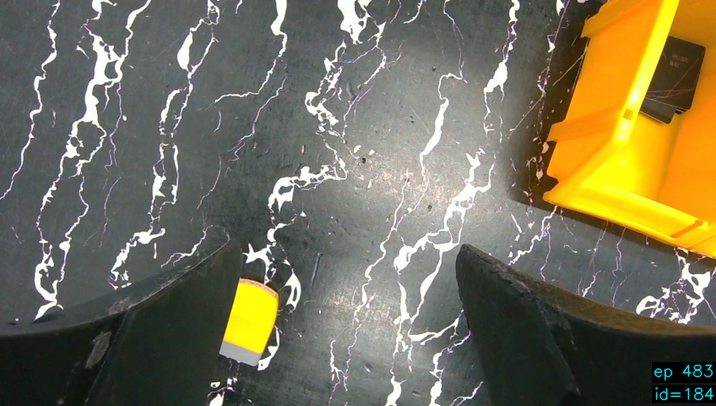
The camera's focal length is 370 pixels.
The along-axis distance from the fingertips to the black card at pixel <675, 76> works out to 7.4 inches.
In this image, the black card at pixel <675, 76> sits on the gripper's right.
